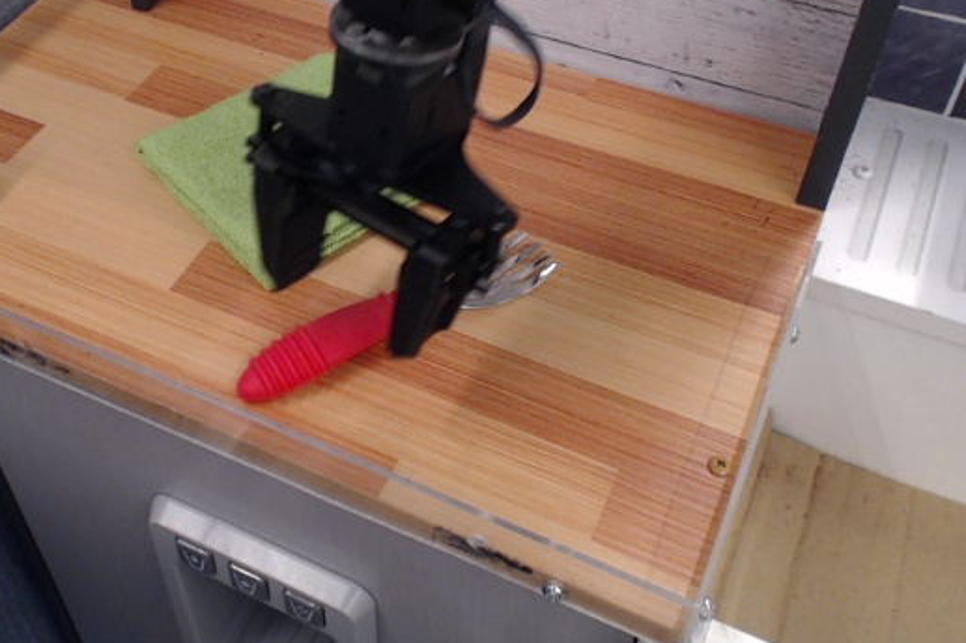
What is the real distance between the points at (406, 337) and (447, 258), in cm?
3.9
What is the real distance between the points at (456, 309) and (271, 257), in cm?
6.7
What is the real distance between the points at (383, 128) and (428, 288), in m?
0.05
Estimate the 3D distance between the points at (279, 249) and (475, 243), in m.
0.07
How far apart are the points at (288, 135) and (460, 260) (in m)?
0.07
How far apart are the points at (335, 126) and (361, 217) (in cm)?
3.5
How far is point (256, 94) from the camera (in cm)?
37.8
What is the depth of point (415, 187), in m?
0.34
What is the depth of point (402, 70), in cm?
32.1
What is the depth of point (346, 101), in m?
0.34
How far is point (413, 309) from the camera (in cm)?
36.1
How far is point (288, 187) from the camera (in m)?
0.38
